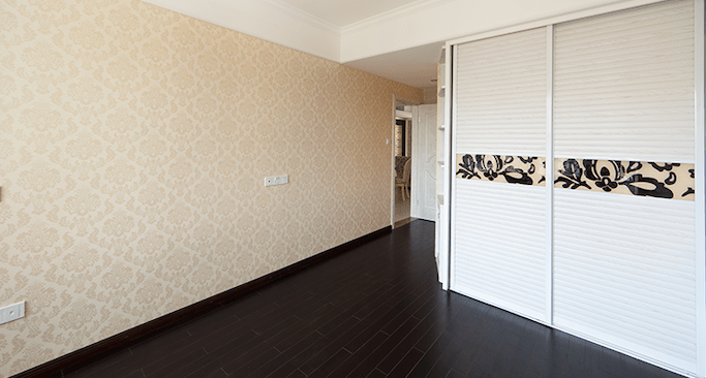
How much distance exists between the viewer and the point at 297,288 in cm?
314

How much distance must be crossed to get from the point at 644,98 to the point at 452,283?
2.04 metres

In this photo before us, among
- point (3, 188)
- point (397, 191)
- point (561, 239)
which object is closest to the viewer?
point (3, 188)

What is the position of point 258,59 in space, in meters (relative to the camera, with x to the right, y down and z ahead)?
(-0.90, -1.25, 3.04)

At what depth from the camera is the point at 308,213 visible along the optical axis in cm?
370

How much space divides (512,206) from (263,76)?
2.57 meters

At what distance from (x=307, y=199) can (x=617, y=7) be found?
10.3ft

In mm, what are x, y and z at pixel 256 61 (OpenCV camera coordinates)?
(-912, -1224, 3025)

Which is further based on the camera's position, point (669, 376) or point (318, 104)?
point (318, 104)

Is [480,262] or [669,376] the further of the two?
[480,262]

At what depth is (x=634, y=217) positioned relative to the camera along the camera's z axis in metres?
2.02

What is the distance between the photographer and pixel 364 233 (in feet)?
15.0

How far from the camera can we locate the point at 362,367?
6.58 ft

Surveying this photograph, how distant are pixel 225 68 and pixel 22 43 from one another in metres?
1.23

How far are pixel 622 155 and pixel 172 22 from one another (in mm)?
3380

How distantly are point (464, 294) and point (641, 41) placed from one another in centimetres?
232

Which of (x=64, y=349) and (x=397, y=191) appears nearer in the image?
(x=64, y=349)

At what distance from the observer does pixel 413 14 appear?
3059 mm

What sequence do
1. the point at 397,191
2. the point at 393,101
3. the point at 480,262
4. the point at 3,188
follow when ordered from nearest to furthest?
1. the point at 3,188
2. the point at 480,262
3. the point at 393,101
4. the point at 397,191

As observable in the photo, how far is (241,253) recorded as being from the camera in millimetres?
3027

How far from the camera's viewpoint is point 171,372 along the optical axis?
79.1 inches

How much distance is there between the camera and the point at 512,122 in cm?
249

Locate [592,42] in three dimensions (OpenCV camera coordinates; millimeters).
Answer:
(1695, -1034, 2127)
